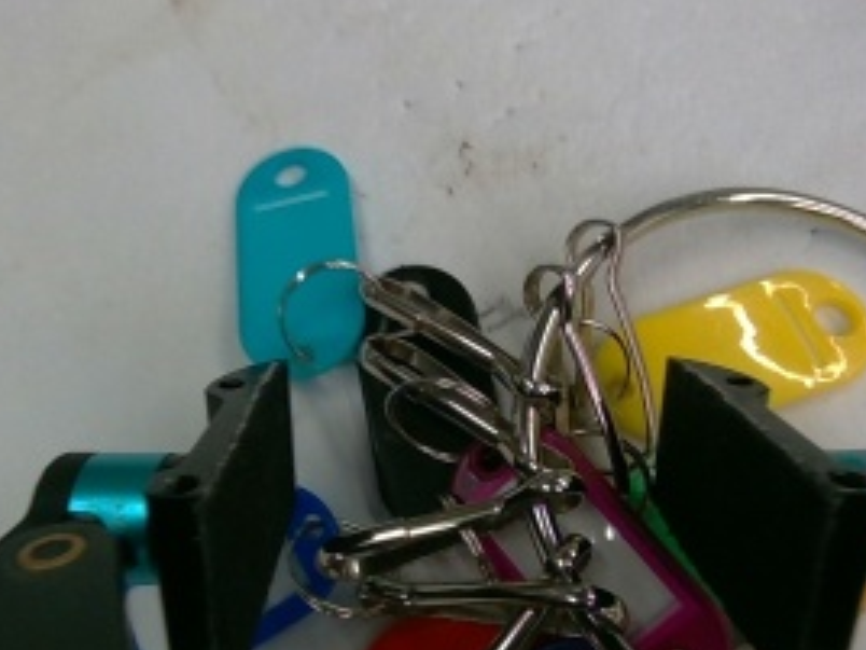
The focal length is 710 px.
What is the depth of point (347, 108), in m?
0.140
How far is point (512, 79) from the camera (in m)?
0.139
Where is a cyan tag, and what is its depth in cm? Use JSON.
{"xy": [285, 253], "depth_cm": 12.4}
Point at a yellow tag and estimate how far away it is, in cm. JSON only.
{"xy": [767, 328], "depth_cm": 11.7}
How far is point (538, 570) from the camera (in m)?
0.095
